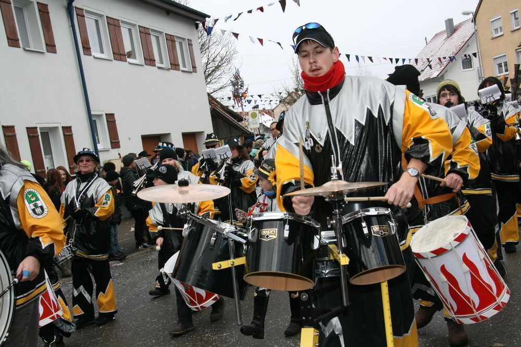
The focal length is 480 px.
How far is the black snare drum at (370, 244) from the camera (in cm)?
224.2
